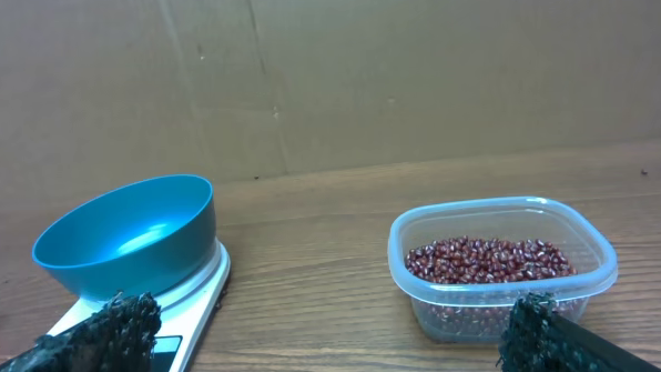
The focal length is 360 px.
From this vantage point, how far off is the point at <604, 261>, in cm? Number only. 24.3
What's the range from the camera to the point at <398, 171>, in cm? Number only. 59.2
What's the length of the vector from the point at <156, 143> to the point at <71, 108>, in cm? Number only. 15.9
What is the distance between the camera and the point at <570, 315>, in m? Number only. 0.254
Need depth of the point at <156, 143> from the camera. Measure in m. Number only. 0.653
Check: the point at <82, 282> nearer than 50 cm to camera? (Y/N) Y
